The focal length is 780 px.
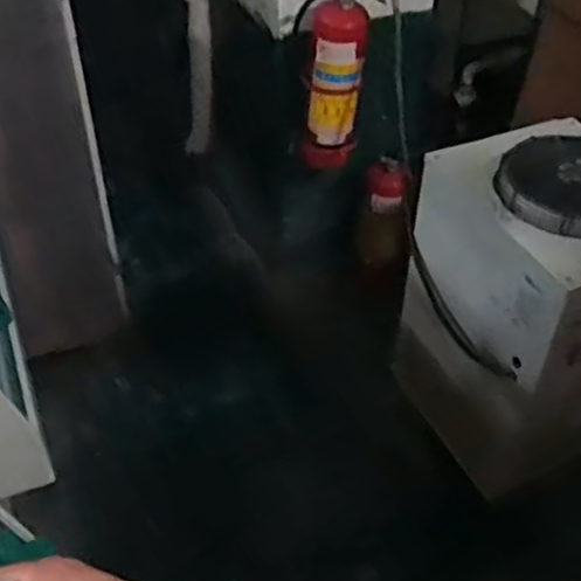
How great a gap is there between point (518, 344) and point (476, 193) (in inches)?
12.37

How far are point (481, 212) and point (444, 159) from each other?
13.3 centimetres

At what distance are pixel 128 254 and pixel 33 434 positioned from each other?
1754 millimetres

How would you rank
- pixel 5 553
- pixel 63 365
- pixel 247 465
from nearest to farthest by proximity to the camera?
pixel 5 553 → pixel 63 365 → pixel 247 465

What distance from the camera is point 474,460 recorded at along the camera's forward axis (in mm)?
1860

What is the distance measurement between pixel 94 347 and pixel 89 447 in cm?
26.5

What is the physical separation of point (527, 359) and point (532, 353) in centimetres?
3.2

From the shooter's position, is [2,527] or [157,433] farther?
[157,433]

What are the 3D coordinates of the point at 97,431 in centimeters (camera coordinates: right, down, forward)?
(-50.9, 37.5, 205.1)

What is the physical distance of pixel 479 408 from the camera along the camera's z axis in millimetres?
1755

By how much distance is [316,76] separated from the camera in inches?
77.35

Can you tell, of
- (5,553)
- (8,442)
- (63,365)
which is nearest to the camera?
(5,553)

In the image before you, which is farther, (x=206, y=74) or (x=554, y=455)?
(x=206, y=74)

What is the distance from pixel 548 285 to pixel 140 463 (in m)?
1.293

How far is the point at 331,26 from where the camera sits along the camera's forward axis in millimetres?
1894

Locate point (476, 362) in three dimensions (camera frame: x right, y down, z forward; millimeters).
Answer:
(408, 160, 1690)

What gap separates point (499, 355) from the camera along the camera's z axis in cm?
161.9

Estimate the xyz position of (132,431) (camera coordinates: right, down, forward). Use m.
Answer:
(-0.438, 0.395, 2.157)

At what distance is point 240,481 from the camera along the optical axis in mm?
2411

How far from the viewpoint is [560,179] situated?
1561 millimetres

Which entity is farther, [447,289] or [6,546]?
[447,289]

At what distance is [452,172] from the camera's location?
158.2 centimetres

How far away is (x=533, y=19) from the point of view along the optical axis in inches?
84.90
